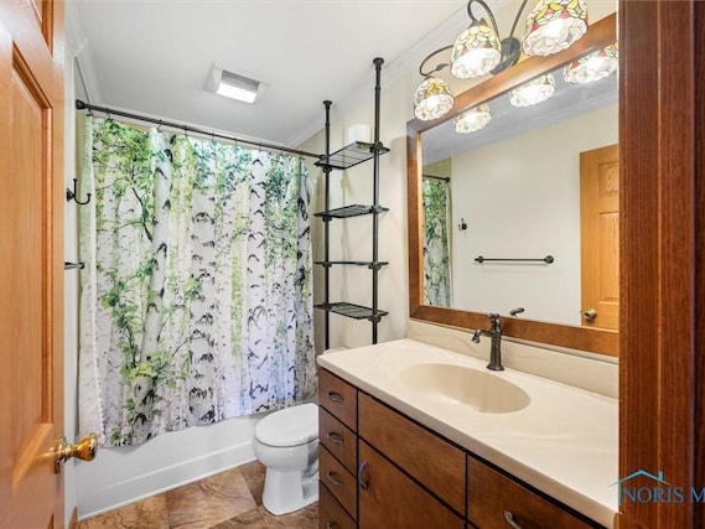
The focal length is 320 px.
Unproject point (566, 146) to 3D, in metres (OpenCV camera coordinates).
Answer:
(0.74, -0.41, 1.12)

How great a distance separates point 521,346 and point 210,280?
1.69 meters

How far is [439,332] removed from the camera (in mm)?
1507

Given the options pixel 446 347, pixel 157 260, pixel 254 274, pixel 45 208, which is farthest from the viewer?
pixel 254 274

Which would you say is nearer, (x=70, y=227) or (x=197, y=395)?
(x=70, y=227)

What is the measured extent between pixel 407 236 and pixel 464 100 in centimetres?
65

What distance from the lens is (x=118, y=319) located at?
66.2 inches

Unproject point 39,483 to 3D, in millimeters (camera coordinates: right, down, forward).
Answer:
(-520, 364, 534)

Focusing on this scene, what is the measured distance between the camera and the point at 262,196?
2.12 metres

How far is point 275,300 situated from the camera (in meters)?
2.18

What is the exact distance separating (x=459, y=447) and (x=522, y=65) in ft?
4.28

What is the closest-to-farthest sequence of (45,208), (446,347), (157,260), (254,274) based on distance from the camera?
(45,208), (446,347), (157,260), (254,274)

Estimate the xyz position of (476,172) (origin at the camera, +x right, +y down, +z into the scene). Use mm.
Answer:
(544, -402, 1412)

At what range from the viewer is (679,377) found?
34 centimetres

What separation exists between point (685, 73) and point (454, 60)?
1056 mm

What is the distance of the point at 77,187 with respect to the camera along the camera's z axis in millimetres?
1567

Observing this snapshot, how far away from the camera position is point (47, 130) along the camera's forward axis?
0.62 m

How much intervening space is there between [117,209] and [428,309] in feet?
5.51

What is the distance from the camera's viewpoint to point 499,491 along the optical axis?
2.32 feet

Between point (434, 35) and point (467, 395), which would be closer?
point (467, 395)

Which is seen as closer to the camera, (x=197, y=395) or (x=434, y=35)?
(x=434, y=35)

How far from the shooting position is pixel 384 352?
144 cm

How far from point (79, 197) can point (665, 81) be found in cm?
208
